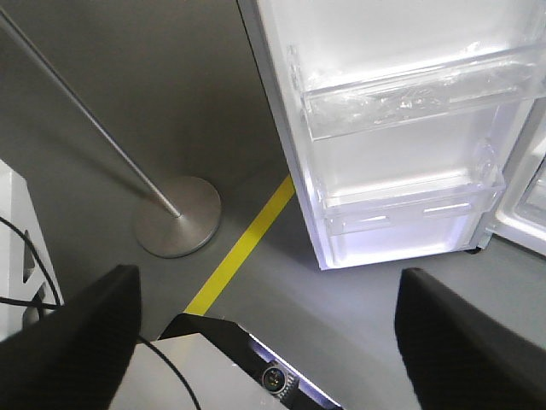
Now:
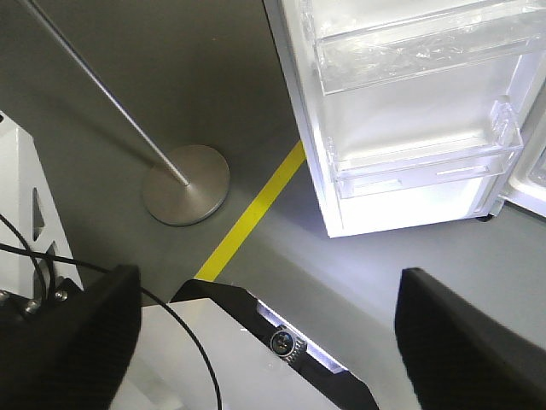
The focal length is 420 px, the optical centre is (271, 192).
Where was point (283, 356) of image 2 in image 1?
[275, 393]
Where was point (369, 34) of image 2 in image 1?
[354, 87]
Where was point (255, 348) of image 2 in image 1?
[246, 388]
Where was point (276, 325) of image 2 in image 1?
[268, 360]
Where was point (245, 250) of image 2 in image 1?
[236, 283]
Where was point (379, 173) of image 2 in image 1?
[367, 211]
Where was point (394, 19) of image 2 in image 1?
[378, 69]
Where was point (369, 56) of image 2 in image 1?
[355, 107]
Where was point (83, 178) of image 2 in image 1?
[74, 209]
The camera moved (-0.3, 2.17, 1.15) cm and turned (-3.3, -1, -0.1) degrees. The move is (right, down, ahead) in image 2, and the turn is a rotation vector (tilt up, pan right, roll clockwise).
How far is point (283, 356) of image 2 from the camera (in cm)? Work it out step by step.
Match in image 1: (275, 393)
Lens distortion: small
Without the rotation = (275, 393) rotated by (3.3, 1, 0.1) degrees = (282, 364)
Disparity in y = 364 - 356 = 8 px, too small to triangulate
Estimated depth ~ 87.7 cm
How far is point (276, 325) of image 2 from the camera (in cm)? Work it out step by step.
Match in image 1: (268, 360)
Lens distortion: small
Without the rotation = (268, 360) rotated by (3.3, 1, 0.1) degrees = (275, 333)
Disparity in y = 333 - 325 = 8 px, too small to triangulate
Estimated depth ~ 96.6 cm
